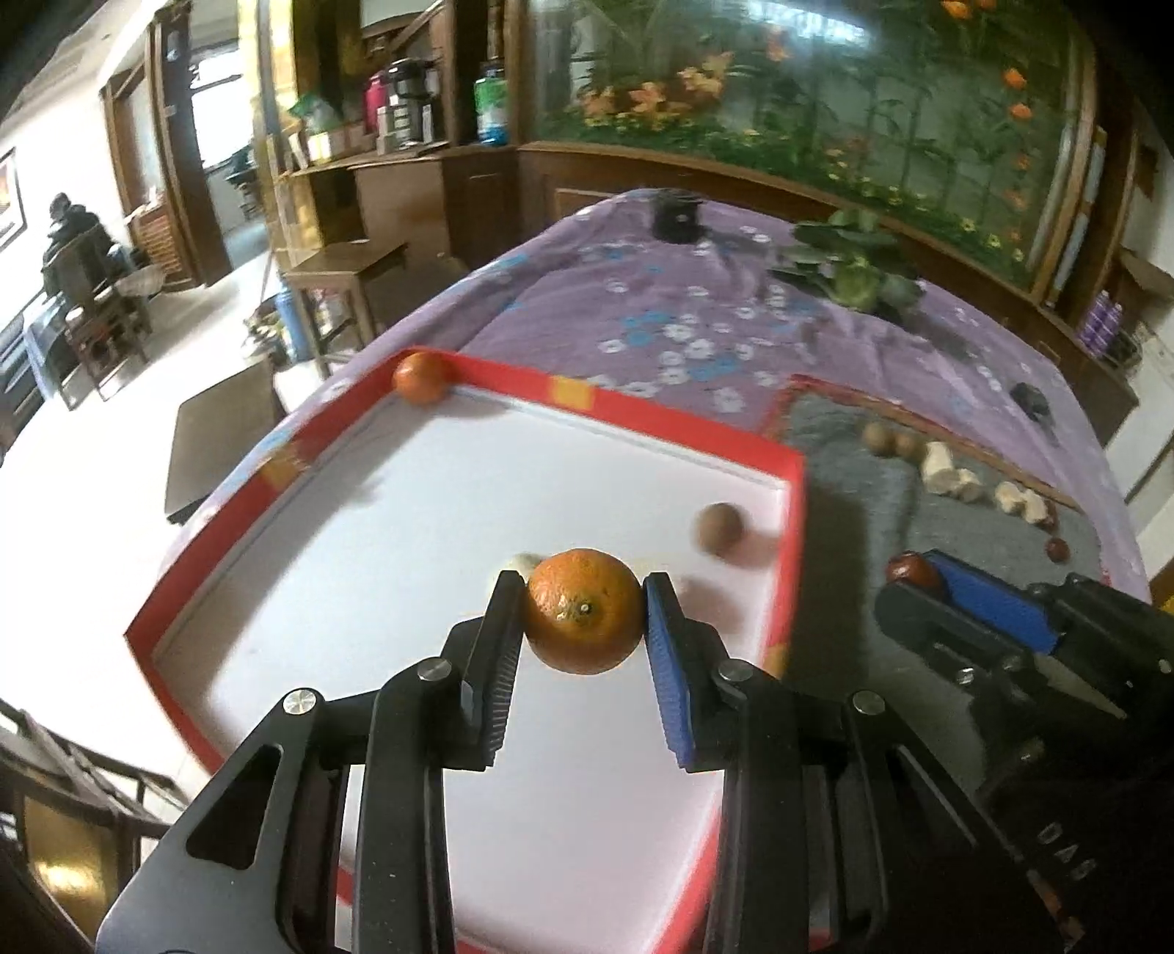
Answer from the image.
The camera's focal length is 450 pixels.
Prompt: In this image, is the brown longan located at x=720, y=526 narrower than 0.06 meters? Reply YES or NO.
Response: YES

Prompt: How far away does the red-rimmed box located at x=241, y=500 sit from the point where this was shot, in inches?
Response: about 7.5 inches

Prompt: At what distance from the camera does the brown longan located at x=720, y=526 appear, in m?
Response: about 0.193 meters

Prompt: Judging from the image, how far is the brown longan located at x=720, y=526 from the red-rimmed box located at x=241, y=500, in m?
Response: about 0.242 meters

